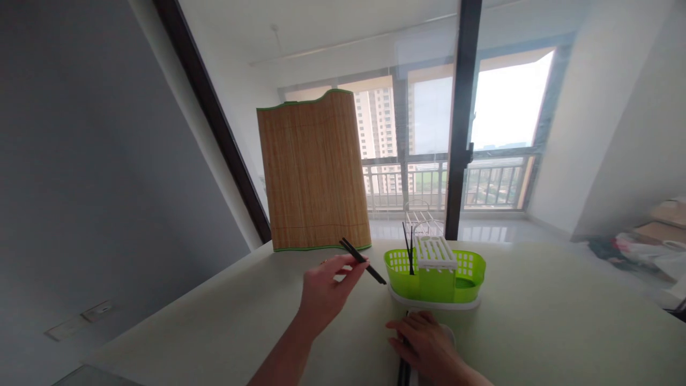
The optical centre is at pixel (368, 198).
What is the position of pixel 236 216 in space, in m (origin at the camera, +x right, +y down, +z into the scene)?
(-0.794, 0.143, 1.015)

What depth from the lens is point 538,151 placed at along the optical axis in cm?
68.4

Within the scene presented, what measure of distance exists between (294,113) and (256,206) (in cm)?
74.3

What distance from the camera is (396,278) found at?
425 millimetres

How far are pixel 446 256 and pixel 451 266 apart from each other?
2.7cm

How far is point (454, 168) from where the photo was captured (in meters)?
0.708

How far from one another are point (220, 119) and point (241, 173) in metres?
0.353

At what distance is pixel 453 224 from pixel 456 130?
0.557m

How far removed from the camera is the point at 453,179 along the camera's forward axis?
72.4 cm

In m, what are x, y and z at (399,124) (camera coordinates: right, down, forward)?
(0.328, -1.025, 1.764)

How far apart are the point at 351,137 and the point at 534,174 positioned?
2610 mm

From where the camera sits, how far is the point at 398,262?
1.651 feet

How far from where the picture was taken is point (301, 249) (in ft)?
2.554

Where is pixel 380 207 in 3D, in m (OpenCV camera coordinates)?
(0.211, 0.226, 3.020)

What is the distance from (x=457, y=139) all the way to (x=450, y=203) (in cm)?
36.2

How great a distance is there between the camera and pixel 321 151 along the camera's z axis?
2.272 ft

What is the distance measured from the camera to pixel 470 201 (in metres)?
2.696

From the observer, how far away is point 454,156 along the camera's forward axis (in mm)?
693
